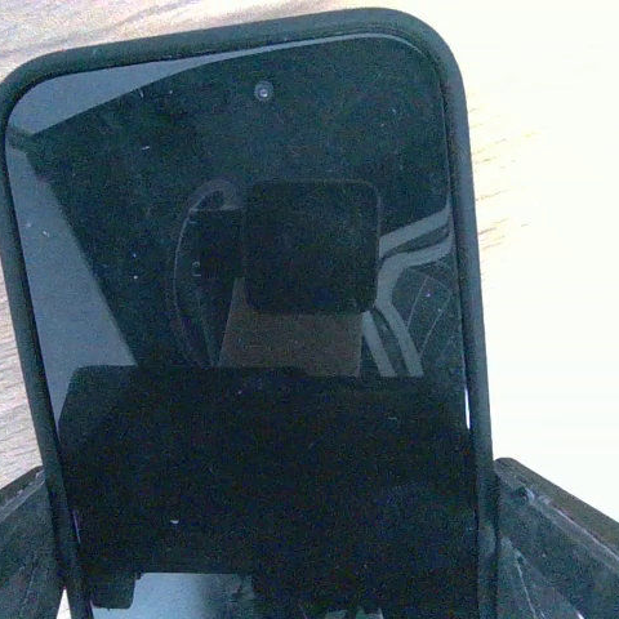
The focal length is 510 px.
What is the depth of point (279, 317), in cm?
8.4
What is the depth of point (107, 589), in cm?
8.9
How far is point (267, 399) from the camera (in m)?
0.09
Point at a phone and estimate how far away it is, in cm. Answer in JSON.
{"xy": [235, 206], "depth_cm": 8.2}
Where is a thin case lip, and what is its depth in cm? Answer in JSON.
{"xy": [397, 25], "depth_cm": 7.9}
